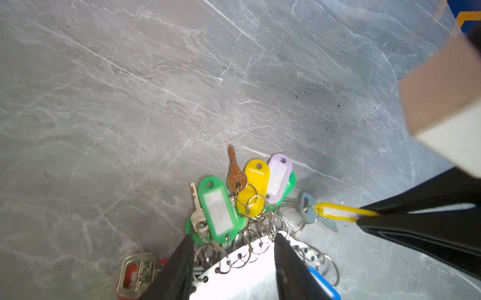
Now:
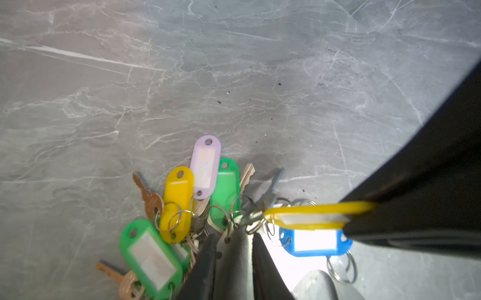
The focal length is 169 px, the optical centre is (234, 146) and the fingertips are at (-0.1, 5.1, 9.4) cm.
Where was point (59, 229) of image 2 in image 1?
[168, 131]
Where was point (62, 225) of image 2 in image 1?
[170, 129]
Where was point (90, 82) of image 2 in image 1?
[208, 27]
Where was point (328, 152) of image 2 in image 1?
[354, 170]
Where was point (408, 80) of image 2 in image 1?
[416, 148]
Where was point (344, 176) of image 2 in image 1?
[358, 190]
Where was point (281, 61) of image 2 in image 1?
[344, 89]
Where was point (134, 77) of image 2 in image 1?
[241, 42]
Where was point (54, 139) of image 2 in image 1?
[173, 59]
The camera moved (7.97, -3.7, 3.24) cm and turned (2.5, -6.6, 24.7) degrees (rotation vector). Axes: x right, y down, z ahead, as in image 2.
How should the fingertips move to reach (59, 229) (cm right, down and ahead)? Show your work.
Same point in image 1: (168, 131)
Lens distortion: small
With the camera's turn undone = (168, 131) rotated by (-2.5, 6.6, -24.7) degrees = (190, 162)
Parallax in x = 190 - 59 = 131 px
Pixels from centre = 190 - 234 = -44 px
Depth = (focal length × move right - pixels from centre × move ahead) / parallax = (169 × 7.97 - (-44) × 3.24) / 131 = (1346.93 - (-142.56)) / 131 = 1489.49 / 131 = 11.4 cm
Right of the camera ≈ -11.9 cm
Down from the camera ≈ 5.2 cm
From the fingertips = (right, down, depth) - fingertips = (-11.9, 5.2, 11.4) - (-0.1, 5.1, 9.4) = (-11.8, 0.1, 2.0) cm
Between the fingers? no
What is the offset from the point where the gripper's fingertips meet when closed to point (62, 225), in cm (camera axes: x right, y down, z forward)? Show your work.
Same point in image 1: (170, 129)
Lens distortion: small
With the camera's turn undone = (170, 129) rotated by (-2.5, 6.6, -24.7) degrees = (191, 160)
Parallax in x = 191 - 62 = 129 px
Pixels from centre = 191 - 234 = -43 px
Depth = (focal length × move right - pixels from centre × move ahead) / parallax = (169 × 7.97 - (-43) × 3.24) / 129 = (1346.93 - (-139.32)) / 129 = 1486.25 / 129 = 11.5 cm
Right of the camera ≈ -11.8 cm
Down from the camera ≈ 5.1 cm
From the fingertips = (right, down, depth) - fingertips = (-11.8, 5.1, 11.5) - (-0.1, 5.1, 9.4) = (-11.7, 0.0, 2.1) cm
Between the fingers? no
